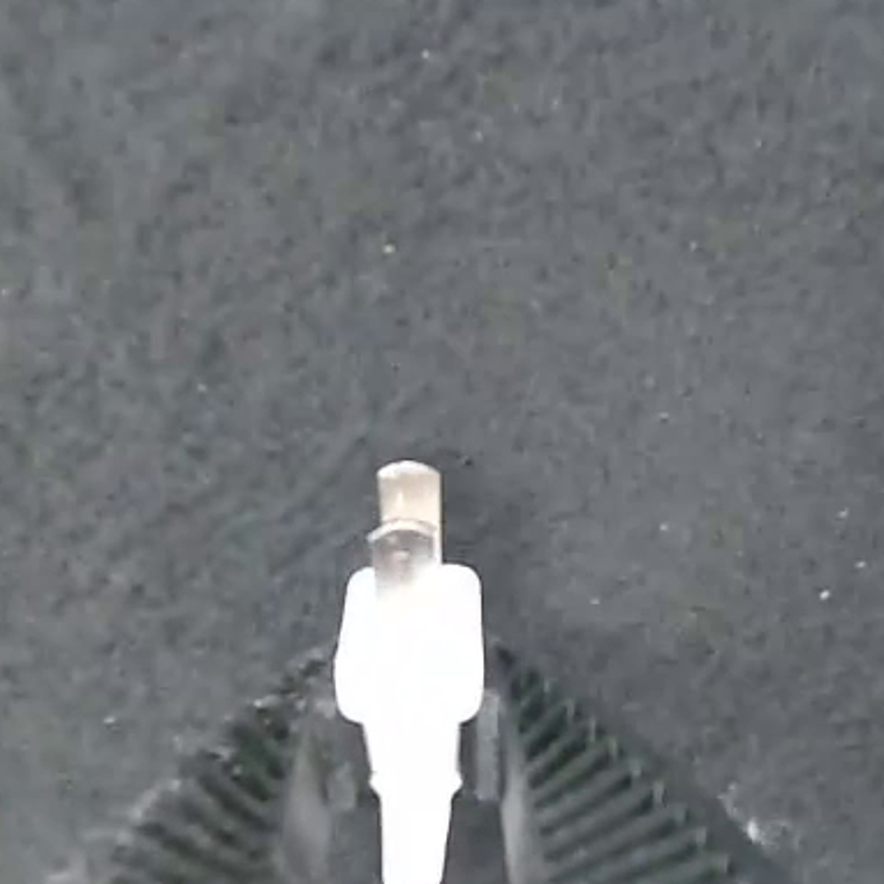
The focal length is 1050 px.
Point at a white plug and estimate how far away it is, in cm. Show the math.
Position in the image: (408, 663)
Opposite edges: (336, 680), (482, 680)
Span in pixels = 482 − 336 = 146 px
True span ≈ 1.6 cm
Depth = focal length × true span / span in pixels = 1050 × 1.6 / 146 = 11.5 cm
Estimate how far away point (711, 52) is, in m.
0.106
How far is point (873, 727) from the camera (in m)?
0.135
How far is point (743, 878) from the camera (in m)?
0.089
